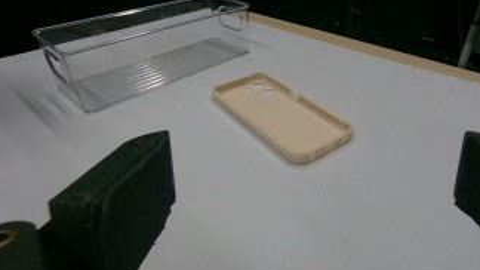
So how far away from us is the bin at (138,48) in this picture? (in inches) 15.0 inches
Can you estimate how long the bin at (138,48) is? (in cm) 25.5 centimetres
